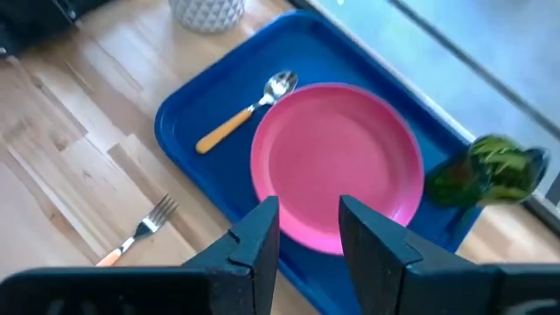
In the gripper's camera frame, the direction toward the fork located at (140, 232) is down.
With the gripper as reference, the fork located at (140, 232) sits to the left.
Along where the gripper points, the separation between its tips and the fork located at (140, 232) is 220 millimeters.
